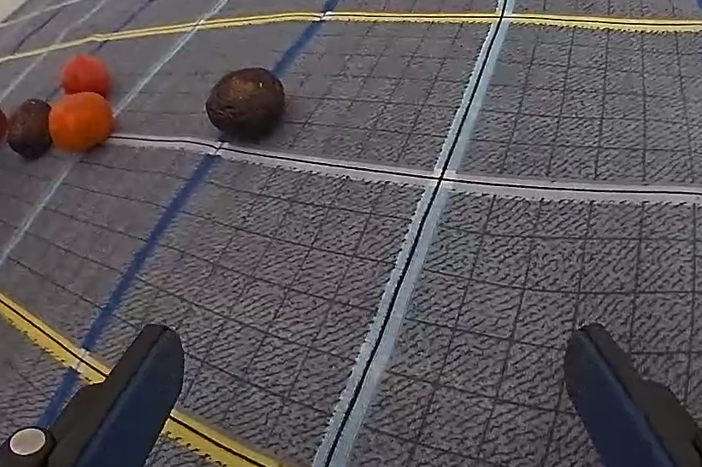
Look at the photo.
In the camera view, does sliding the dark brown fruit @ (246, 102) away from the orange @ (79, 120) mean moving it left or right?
Right.
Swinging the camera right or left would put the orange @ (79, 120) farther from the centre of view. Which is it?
Right.
